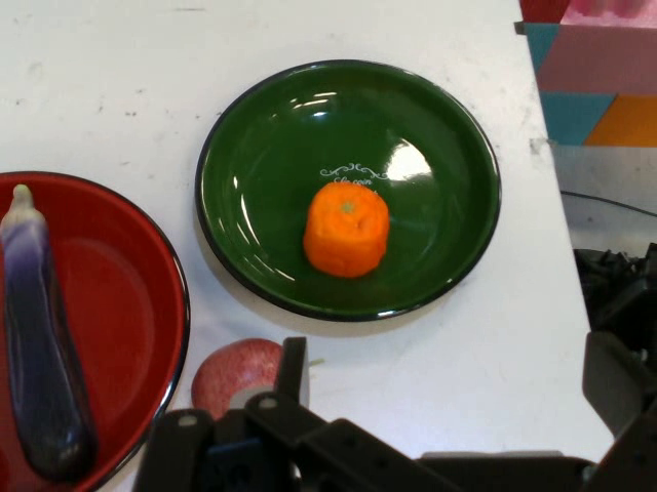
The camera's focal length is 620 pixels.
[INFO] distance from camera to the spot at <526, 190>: 19 inches
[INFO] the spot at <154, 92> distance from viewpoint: 21 inches
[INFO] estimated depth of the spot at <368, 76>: 20 inches
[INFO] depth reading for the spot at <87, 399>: 16 inches
